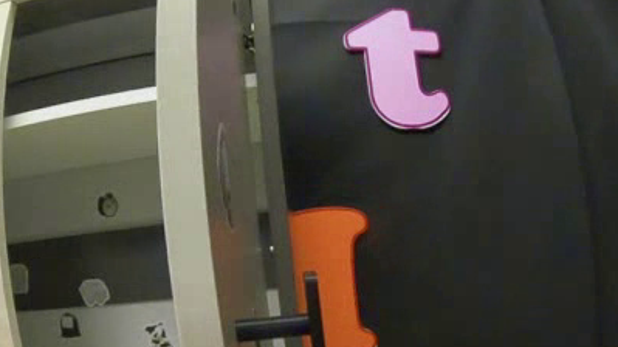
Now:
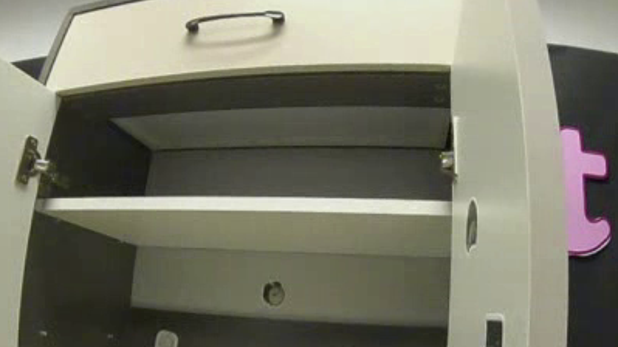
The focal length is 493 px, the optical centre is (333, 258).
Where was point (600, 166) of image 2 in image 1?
[431, 42]
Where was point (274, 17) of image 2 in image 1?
out of view
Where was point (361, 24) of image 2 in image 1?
out of view
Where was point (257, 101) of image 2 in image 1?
[51, 22]
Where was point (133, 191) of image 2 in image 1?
out of view
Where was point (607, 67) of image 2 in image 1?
out of view
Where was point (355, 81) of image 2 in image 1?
out of view
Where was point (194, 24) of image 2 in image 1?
out of view
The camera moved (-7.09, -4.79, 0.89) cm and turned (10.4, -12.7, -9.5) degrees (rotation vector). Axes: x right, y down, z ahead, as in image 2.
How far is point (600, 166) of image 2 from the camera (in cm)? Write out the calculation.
Match in image 1: (431, 42)
Lens distortion: too large to triangulate
Depth ≈ 73.8 cm
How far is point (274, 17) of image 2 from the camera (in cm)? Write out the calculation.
Match in image 1: out of view, so can't triangulate
Depth ≈ 42.0 cm
